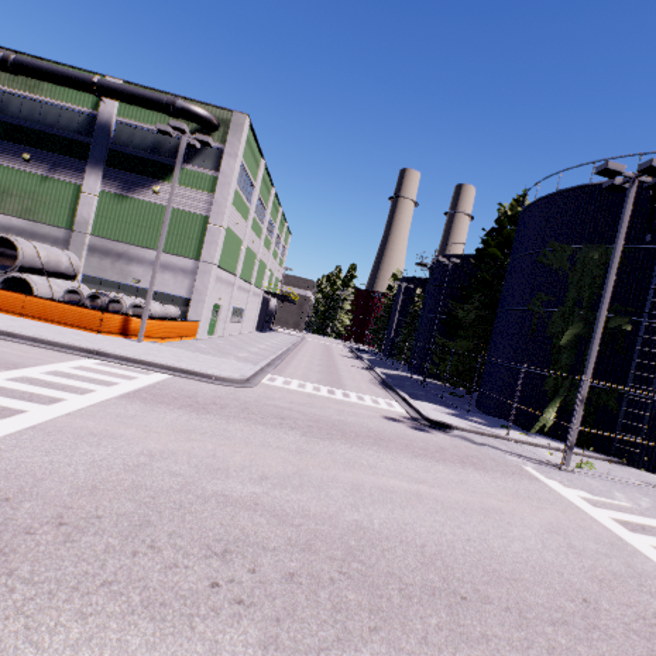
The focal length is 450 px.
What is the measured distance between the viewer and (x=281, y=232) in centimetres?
6082

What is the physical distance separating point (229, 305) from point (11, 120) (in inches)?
704

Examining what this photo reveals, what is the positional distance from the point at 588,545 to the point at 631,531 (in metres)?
2.33

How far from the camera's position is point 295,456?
1023 centimetres

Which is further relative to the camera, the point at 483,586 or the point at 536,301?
the point at 536,301

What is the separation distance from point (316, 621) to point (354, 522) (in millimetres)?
2676

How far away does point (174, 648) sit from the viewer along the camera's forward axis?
13.2 feet

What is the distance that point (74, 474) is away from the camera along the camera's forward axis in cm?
715

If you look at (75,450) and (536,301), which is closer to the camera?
(75,450)

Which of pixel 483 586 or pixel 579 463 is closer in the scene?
pixel 483 586

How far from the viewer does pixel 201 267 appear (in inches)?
1205

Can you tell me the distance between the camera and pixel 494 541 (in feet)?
25.1

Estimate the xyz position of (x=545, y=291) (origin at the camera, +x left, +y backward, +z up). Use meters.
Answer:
(-10.92, -21.74, 1.81)

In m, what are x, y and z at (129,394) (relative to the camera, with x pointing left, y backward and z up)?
(5.35, -12.80, -1.83)

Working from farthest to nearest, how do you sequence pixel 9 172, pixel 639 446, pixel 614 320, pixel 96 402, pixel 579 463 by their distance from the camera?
1. pixel 9 172
2. pixel 614 320
3. pixel 639 446
4. pixel 579 463
5. pixel 96 402

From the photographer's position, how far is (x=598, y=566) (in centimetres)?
740

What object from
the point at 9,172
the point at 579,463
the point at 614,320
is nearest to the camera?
the point at 579,463

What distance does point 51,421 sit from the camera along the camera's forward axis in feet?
30.8

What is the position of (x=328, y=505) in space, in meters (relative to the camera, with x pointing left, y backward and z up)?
(-0.03, -7.80, -3.11)

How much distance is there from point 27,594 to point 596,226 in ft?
74.9

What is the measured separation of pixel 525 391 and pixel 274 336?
126 ft

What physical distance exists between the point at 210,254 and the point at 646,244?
2454 cm

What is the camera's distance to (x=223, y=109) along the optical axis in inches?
1206
